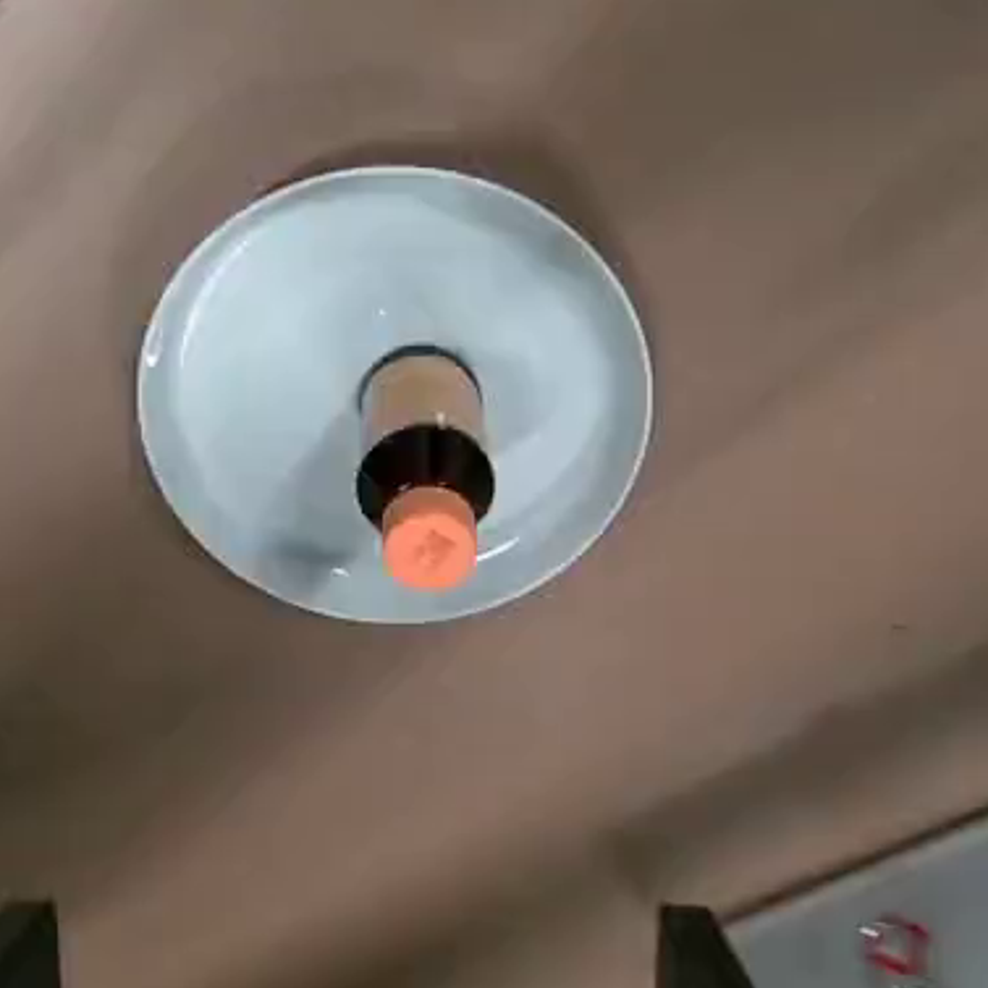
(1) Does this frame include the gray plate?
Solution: Yes.
